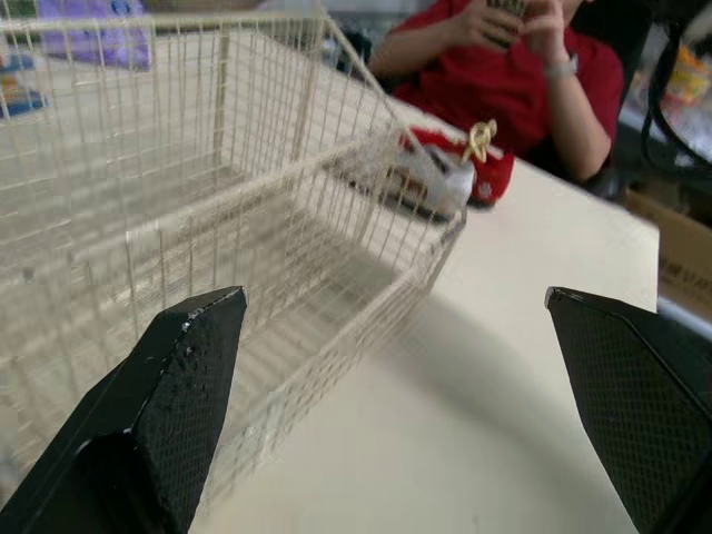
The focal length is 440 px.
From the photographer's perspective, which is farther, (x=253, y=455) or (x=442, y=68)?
(x=442, y=68)

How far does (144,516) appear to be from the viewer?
6.1 cm

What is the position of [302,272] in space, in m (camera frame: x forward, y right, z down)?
(0.354, -0.046, 0.005)

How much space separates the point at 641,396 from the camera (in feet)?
0.22

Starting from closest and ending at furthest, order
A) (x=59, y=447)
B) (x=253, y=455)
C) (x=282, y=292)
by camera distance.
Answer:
1. (x=59, y=447)
2. (x=253, y=455)
3. (x=282, y=292)

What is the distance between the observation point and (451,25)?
2.726 feet

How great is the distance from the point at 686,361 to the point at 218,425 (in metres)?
0.08

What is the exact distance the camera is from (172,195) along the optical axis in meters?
0.38

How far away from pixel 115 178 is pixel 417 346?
29.1 cm

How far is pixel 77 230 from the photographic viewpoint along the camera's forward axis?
1.057 ft

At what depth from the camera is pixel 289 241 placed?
36.9 cm

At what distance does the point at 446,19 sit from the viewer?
0.89 meters

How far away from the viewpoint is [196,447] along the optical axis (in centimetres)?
7.3

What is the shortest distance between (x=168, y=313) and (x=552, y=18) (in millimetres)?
813

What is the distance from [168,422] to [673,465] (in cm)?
7.3

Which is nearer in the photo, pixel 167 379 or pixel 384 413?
pixel 167 379

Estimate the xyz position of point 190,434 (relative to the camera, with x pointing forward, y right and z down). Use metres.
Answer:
(0.071, -0.028, 0.028)

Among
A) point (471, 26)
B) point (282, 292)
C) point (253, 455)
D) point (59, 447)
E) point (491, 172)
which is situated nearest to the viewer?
point (59, 447)

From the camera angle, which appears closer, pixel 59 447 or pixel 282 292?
pixel 59 447

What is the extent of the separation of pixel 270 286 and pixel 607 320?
282 millimetres

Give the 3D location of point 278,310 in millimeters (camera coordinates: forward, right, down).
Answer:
(322, -59, 33)

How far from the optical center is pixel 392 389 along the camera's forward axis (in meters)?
0.30

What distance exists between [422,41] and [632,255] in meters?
0.63
